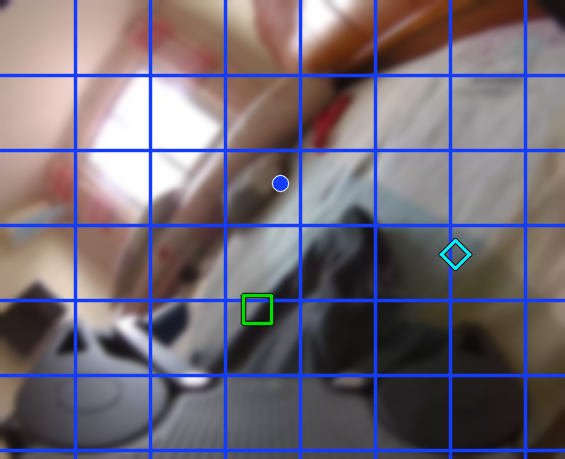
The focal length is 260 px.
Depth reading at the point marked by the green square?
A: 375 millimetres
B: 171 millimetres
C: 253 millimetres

C

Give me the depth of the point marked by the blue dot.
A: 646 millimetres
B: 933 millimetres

A

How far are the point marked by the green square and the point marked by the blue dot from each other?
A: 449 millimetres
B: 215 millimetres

A

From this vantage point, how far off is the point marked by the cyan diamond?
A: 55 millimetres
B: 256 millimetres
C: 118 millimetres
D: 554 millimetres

C

